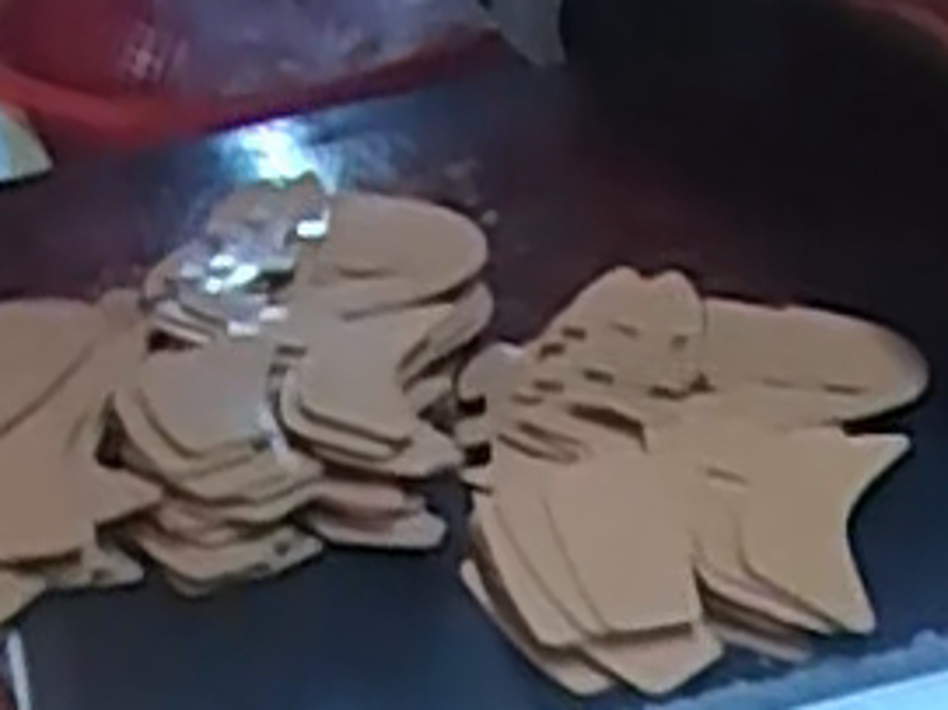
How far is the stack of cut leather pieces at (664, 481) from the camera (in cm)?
66.3
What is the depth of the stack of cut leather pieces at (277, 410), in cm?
73.2
